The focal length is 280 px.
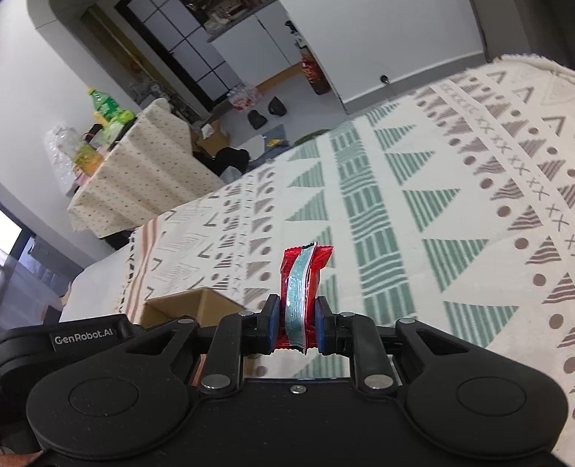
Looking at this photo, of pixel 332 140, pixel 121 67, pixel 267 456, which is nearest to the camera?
pixel 267 456

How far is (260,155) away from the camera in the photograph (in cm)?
161.9

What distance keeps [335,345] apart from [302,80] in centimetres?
231.9

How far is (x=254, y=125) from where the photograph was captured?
6.266ft

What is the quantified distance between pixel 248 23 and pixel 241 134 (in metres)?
1.07

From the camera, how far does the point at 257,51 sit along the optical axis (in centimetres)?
210.7

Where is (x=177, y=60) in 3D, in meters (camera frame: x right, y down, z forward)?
(-1.273, -1.965, 2.533)

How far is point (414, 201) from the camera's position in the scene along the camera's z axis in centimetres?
32.0

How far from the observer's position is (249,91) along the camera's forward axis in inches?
88.00

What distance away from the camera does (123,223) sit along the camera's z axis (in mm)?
859

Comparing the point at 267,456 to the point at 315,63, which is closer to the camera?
the point at 267,456

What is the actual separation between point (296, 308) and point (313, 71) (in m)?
1.79

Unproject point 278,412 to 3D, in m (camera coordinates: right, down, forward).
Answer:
(-0.002, 0.036, 0.048)

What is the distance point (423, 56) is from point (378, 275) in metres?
1.38

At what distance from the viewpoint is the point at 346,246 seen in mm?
346

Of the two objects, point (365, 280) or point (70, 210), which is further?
point (70, 210)

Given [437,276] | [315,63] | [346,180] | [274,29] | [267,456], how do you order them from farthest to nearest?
1. [274,29]
2. [315,63]
3. [346,180]
4. [437,276]
5. [267,456]

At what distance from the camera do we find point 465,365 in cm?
5.4

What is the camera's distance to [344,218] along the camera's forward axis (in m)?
0.38

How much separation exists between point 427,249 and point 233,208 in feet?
1.31

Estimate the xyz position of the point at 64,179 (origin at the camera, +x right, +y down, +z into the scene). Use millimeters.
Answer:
(-1393, -338, 1289)

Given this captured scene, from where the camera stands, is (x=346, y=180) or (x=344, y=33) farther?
(x=344, y=33)

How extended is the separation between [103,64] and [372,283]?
340.7 centimetres
